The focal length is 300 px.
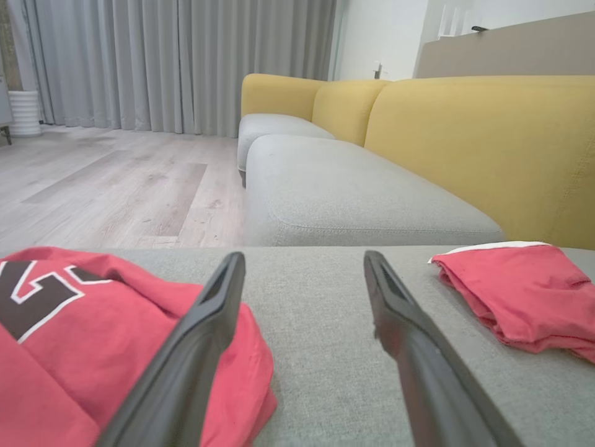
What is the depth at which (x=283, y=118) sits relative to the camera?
2.34 m

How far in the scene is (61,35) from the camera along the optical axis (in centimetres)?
283.4

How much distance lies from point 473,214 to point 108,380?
0.76m

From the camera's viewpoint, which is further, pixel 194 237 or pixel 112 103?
pixel 112 103

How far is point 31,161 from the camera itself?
188.2 centimetres

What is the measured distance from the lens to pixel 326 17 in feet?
10.49

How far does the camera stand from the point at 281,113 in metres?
2.66

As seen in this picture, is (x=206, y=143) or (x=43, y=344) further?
(x=206, y=143)

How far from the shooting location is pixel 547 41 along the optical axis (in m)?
0.97

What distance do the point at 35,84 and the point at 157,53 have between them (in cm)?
120.6

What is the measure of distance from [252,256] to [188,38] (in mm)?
3426

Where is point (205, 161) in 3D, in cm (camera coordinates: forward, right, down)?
(229.5, -68.4, -46.4)

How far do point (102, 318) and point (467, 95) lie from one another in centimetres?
107.2

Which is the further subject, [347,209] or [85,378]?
[347,209]

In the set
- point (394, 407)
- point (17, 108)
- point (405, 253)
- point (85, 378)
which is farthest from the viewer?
point (17, 108)

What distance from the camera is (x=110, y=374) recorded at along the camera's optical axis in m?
0.16

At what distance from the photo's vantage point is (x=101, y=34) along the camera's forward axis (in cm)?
289.1

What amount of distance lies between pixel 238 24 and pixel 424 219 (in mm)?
3259

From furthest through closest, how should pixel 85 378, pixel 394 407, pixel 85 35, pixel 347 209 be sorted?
pixel 85 35
pixel 347 209
pixel 394 407
pixel 85 378

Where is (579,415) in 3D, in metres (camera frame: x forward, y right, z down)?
(0.187, 0.192, 0.130)

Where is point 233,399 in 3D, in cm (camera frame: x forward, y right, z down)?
(16.8, -3.6, 10.0)

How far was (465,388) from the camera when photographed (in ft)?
0.20

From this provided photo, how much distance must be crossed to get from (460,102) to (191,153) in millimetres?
2065
